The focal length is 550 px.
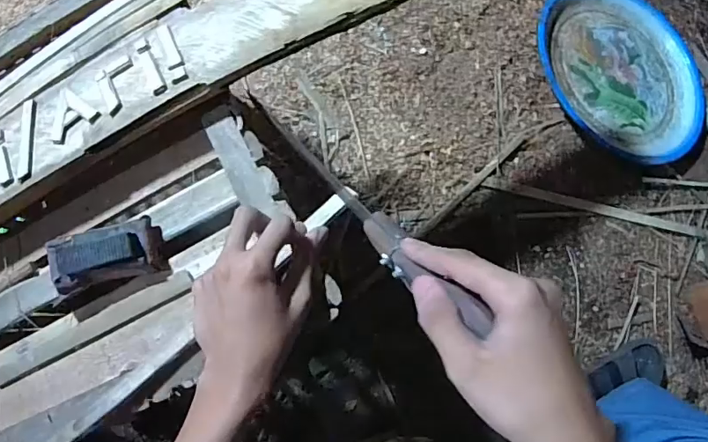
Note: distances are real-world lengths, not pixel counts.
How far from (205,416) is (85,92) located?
11.37 inches

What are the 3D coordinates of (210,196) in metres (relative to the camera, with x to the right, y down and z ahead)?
(-0.126, -0.021, 0.468)

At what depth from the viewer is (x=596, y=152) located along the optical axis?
35.27 inches

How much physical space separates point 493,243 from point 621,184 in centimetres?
27.5

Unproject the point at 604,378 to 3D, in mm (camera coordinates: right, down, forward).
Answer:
(366, 235, 714)

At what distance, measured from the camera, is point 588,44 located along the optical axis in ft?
3.096

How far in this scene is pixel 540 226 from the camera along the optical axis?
0.872 metres

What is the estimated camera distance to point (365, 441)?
0.797m

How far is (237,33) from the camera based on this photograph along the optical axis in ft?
1.419

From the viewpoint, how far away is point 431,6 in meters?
0.953

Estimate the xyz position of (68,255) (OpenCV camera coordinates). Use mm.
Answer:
(-240, 31, 412)

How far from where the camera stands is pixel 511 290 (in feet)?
0.888

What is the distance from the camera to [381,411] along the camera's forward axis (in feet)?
2.647

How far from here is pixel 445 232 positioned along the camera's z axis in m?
0.859
